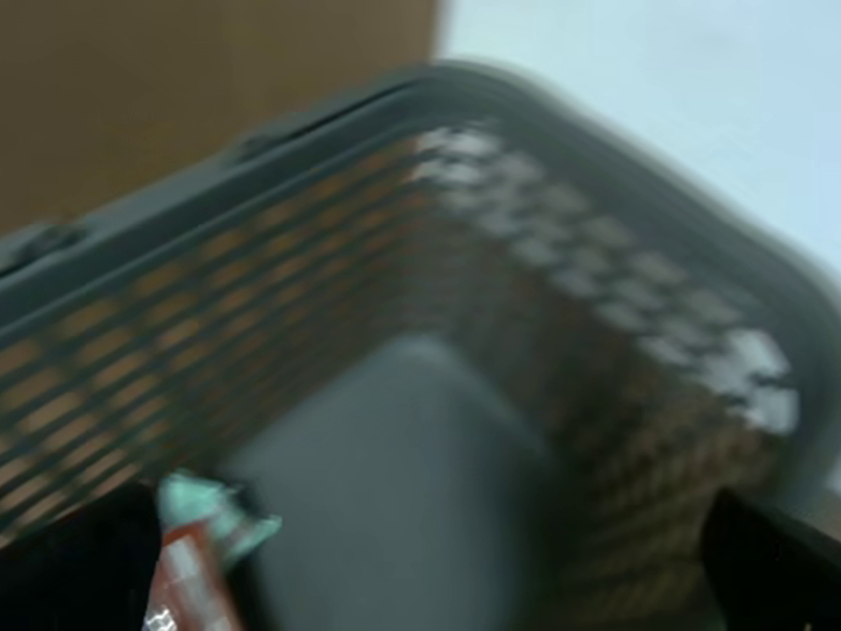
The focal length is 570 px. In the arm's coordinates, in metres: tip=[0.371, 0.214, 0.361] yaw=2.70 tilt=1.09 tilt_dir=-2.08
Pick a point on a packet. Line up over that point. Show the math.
Packet: pixel (204, 544)
Spot straight below the gripper: below the image
Gap right in the image ≈ -0.101 m
Gap up in the image ≈ 0.066 m
Image right, in the arm's axes = (cos(yaw), sin(yaw)) = (cos(2.70), sin(2.70)) = (-0.904, 0.427)
Image up, in the arm's axes = (-sin(yaw), cos(yaw)) = (-0.427, -0.904)
Move = gap right × image right + gap up × image up = -0.101 × (-0.904, 0.427) + 0.066 × (-0.427, -0.904) = (0.063, -0.103) m
Goal = tip + move = (0.371, 0.214) + (0.063, -0.103) = (0.434, 0.111) m
Distance to move = √(0.063² + (-0.103)²) = 0.121 m
Lined up before moving (within 0.02 m)? 0.121 ≥ 0.02, so no
